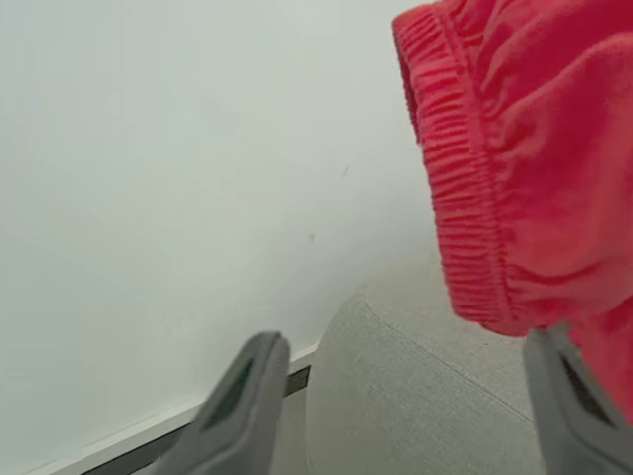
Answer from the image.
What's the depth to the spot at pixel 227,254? approximately 74.2 cm
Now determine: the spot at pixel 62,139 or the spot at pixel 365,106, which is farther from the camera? the spot at pixel 365,106
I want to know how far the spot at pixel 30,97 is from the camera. approximately 54.9 cm
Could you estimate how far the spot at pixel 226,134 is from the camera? approximately 68.0 cm
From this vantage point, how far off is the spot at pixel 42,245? approximately 60.0 cm
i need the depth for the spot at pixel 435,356 approximately 48.2 cm
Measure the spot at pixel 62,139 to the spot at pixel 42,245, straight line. approximately 10.5 cm
